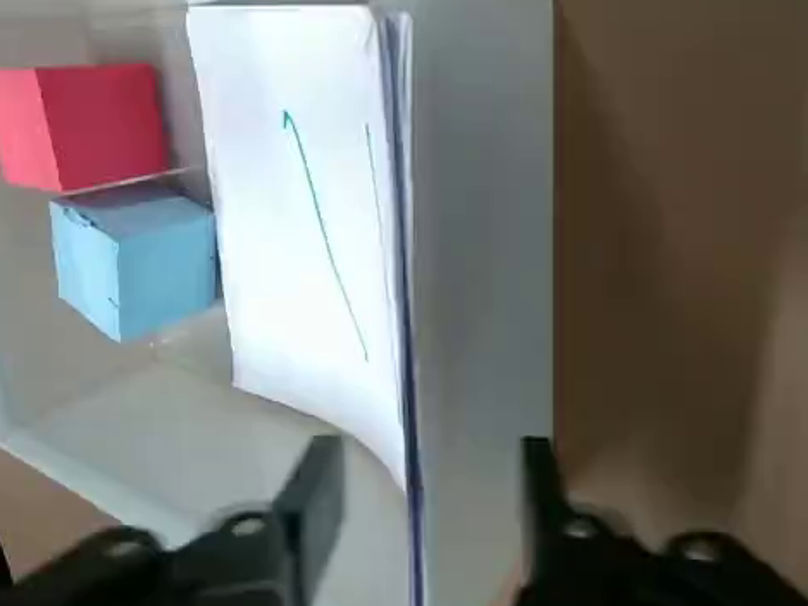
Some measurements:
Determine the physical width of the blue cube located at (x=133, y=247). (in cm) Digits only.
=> 8.2
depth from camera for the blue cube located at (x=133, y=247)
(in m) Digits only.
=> 0.329
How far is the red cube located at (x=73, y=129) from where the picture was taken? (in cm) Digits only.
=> 33.2
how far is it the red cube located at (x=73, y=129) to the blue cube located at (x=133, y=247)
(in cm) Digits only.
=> 6.7
